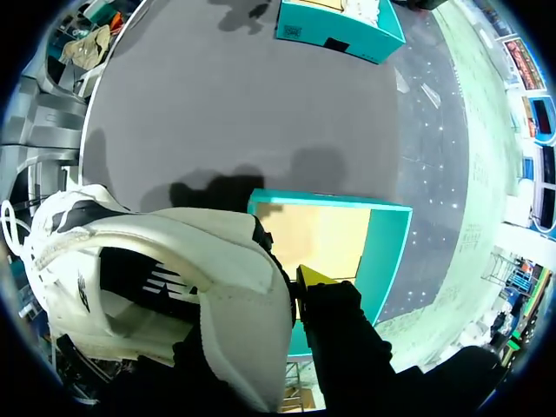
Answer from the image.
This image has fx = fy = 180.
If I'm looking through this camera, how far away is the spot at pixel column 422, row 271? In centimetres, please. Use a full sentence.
Looking through the camera, the spot at pixel column 422, row 271 is about 133 cm away.
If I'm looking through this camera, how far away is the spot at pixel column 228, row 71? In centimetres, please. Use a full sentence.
Looking through the camera, the spot at pixel column 228, row 71 is about 35 cm away.
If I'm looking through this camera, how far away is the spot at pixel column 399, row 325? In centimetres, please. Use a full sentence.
Looking through the camera, the spot at pixel column 399, row 325 is about 150 cm away.
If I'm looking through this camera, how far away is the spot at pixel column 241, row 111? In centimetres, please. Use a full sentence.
Looking through the camera, the spot at pixel column 241, row 111 is about 37 cm away.
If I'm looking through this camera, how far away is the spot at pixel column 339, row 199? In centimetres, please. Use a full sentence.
Looking through the camera, the spot at pixel column 339, row 199 is about 30 cm away.
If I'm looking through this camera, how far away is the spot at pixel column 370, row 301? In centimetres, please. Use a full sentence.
Looking through the camera, the spot at pixel column 370, row 301 is about 36 cm away.
